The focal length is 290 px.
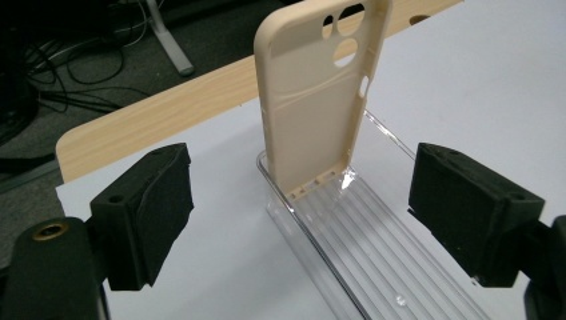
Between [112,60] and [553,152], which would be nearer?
[553,152]

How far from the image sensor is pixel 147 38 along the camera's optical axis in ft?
4.992

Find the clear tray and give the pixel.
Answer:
[373,234]

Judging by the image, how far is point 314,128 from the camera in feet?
0.699

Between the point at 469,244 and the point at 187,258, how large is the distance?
21.5 centimetres

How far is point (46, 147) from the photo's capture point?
3.724ft

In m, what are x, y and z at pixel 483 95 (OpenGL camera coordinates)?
(0.239, 0.077, -0.342)

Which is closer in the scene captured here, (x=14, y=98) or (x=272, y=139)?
(x=272, y=139)

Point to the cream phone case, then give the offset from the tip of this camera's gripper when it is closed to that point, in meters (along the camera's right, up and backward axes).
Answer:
(314,100), offset (0.011, 0.041, -0.080)

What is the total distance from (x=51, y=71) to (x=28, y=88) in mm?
170

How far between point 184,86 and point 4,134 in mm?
1242

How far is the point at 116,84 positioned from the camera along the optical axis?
132.8cm

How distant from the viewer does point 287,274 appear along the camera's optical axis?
230 mm

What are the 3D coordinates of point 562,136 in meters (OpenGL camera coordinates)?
(0.298, 0.025, -0.306)

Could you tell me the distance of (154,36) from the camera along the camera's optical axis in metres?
1.526

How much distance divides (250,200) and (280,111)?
115 millimetres

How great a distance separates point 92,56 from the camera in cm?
143.9

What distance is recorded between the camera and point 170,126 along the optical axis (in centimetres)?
34.5

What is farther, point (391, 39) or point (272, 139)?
point (391, 39)
